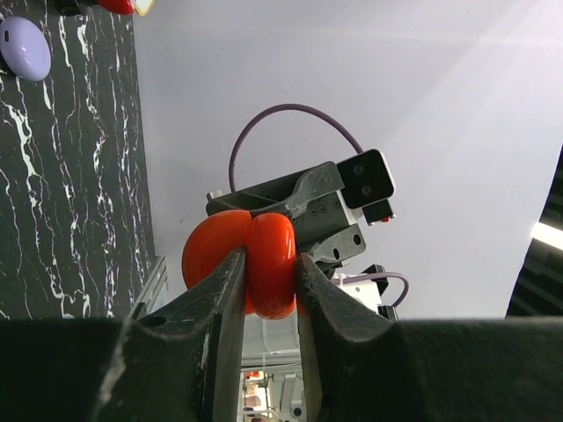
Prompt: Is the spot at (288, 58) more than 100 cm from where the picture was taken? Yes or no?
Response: No.

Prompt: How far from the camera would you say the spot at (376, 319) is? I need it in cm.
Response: From the viewpoint of this photo, the spot at (376, 319) is 7.6 cm away.

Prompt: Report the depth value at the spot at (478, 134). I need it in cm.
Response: The spot at (478, 134) lies at roughly 78.1 cm from the camera.

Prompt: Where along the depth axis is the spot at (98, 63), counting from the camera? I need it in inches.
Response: From the viewpoint of this photo, the spot at (98, 63) is 18.7 in away.

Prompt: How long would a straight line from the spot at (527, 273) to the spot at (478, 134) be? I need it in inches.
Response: Straight-line distance, the spot at (527, 273) to the spot at (478, 134): 102.6 in.

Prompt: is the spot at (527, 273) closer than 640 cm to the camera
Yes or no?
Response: Yes.

